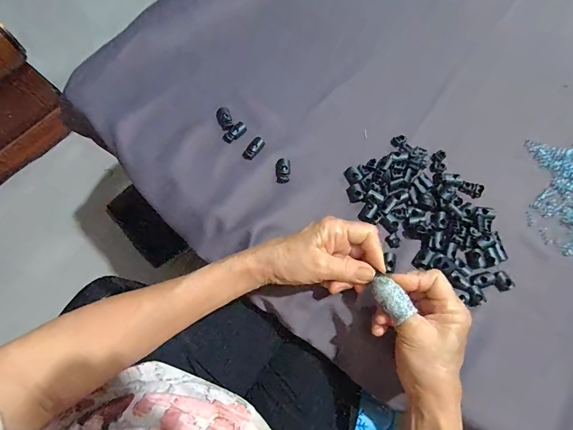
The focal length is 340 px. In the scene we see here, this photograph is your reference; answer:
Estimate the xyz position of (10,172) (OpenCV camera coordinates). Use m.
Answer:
(-0.814, -0.125, 0.991)

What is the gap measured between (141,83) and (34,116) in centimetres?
73.7

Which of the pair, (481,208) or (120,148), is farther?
(120,148)

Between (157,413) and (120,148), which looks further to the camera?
(120,148)

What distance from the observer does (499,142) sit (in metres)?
0.415

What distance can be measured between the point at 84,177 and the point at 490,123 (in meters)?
1.017

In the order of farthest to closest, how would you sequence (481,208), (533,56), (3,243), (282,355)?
1. (3,243)
2. (533,56)
3. (282,355)
4. (481,208)

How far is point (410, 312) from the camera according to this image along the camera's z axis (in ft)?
0.933

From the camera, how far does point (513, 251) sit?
14.56 inches

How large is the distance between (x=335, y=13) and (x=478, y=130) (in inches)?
10.83

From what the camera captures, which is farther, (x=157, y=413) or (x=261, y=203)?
(x=261, y=203)

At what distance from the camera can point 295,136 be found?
41.7 cm

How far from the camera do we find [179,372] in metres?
0.354

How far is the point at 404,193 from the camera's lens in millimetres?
384

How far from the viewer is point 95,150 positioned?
37.98 inches

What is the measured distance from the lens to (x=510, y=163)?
40.4 centimetres

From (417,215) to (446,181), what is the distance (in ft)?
0.196

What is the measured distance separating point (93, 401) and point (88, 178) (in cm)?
81.0

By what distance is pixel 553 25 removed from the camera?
498 mm

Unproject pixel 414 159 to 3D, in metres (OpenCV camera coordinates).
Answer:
(0.153, -0.066, 0.400)

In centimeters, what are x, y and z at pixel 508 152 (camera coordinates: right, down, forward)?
(27.1, -7.6, 41.0)

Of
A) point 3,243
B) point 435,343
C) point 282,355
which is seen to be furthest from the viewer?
point 3,243

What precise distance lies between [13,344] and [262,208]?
245 mm
